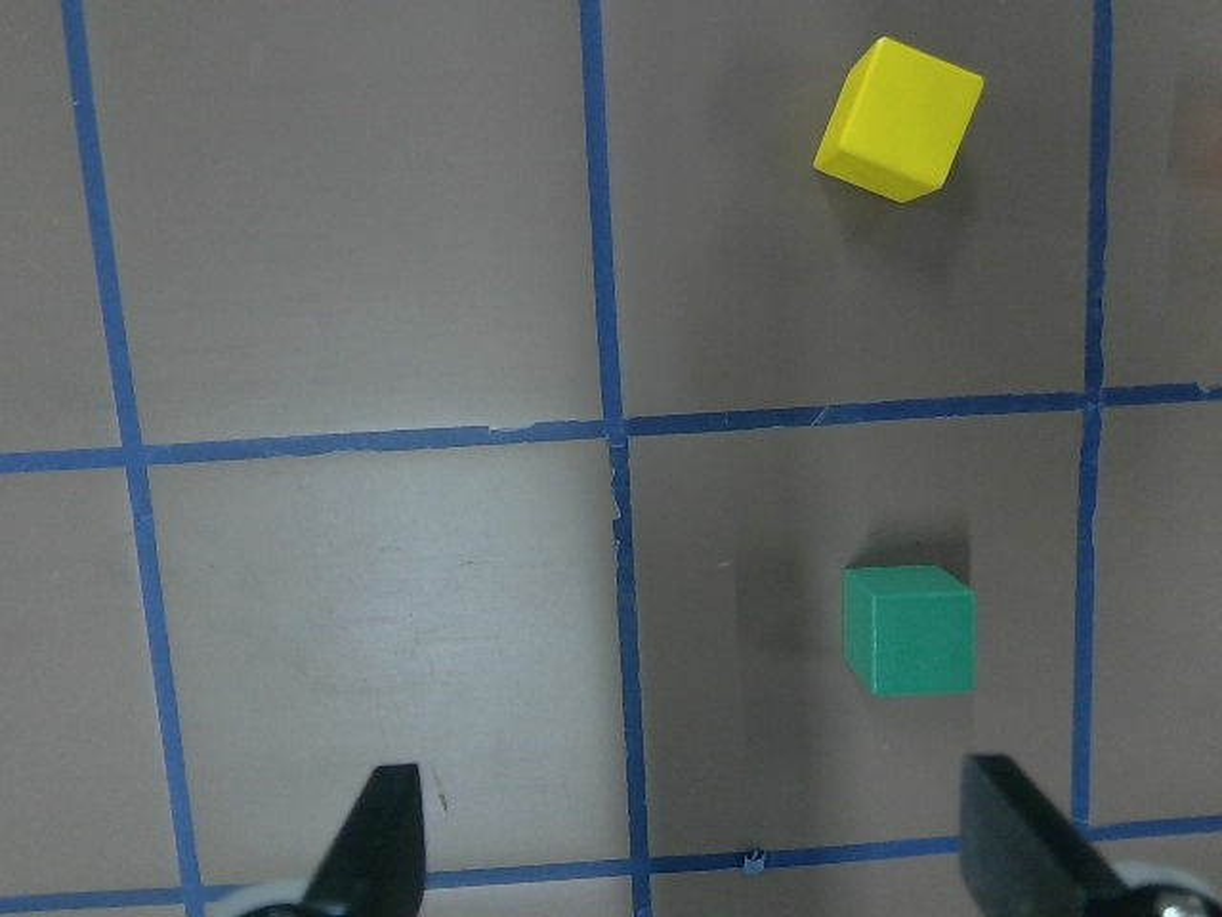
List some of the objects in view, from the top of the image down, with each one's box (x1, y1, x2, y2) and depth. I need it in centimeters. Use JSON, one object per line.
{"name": "yellow cube", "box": [813, 36, 983, 203], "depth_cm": 37.9}
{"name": "green cube", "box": [844, 565, 976, 695], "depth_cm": 41.1}

